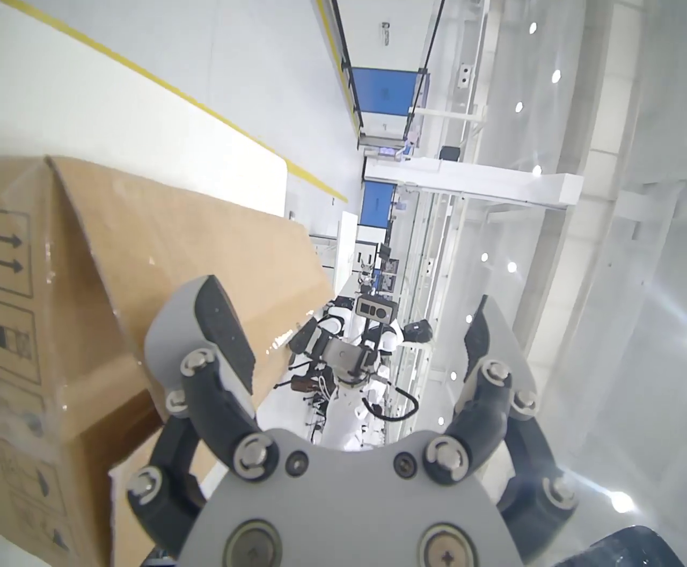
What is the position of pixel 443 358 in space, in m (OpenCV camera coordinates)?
(2.467, 2.016, 6.807)

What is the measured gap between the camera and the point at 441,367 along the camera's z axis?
6866 millimetres

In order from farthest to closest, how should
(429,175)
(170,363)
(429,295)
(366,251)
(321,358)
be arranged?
(429,295), (429,175), (366,251), (321,358), (170,363)

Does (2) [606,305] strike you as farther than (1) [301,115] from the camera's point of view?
Yes

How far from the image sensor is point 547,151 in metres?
4.219

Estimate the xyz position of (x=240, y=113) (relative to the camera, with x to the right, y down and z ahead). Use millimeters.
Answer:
(-646, -992, 1454)

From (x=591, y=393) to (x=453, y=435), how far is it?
5.450 meters

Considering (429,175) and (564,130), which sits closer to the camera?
(564,130)

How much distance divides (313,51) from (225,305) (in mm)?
3125

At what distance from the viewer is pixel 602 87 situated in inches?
129.60

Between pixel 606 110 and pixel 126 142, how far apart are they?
561.5cm

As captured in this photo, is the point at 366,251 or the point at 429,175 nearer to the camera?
the point at 366,251

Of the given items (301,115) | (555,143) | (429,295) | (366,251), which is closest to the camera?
(301,115)

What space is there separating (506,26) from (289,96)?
17.154 feet

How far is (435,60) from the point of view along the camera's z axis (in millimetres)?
4684

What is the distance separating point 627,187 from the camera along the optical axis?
3.469 metres

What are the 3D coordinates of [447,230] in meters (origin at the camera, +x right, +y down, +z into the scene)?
(2.416, -1.308, 6.352)

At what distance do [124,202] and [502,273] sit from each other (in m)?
6.353

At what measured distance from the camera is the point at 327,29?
2507mm

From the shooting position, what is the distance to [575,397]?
395.7 cm

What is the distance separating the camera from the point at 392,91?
146.64 inches

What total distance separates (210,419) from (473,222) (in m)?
6.791

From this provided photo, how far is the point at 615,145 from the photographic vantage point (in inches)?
135.95
